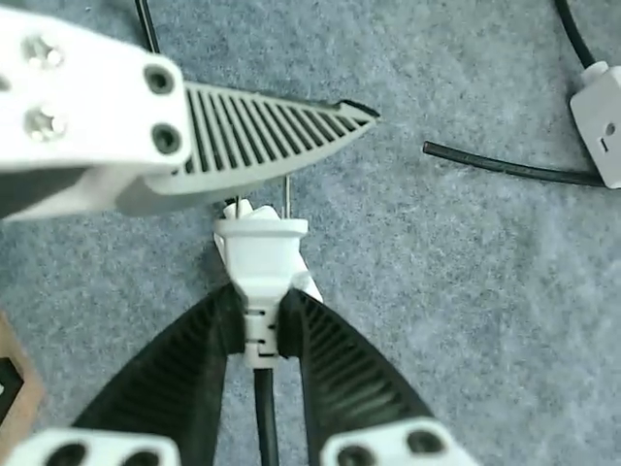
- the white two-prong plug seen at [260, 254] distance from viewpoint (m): 0.132
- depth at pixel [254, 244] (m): 0.133
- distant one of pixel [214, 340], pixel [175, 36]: pixel [175, 36]
